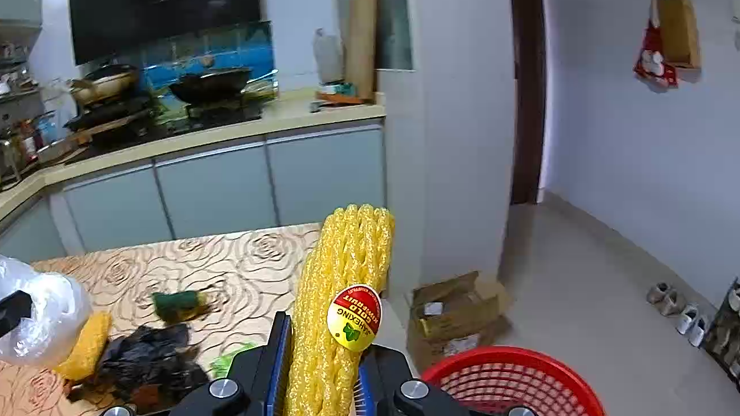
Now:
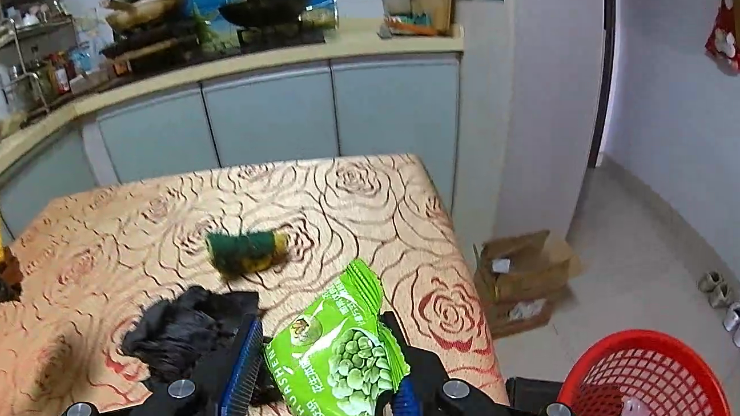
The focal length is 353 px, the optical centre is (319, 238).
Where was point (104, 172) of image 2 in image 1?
[71, 240]
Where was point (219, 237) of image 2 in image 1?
[161, 295]
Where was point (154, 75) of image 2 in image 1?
[113, 149]
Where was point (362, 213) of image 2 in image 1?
[268, 274]
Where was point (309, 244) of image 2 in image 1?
[226, 299]
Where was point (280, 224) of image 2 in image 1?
[207, 285]
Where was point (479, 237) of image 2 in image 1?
[409, 285]
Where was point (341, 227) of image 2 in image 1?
[250, 285]
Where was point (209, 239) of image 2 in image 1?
[154, 297]
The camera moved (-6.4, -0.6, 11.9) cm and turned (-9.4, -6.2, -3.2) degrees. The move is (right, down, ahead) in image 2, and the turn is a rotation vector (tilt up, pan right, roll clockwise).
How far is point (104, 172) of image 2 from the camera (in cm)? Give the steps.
Match in image 1: (71, 240)
Lens distortion: too large to triangulate
Depth ≈ 99.8 cm
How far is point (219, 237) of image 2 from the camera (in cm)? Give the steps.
Match in image 1: (161, 295)
Lens distortion: too large to triangulate
Depth ≈ 28.3 cm
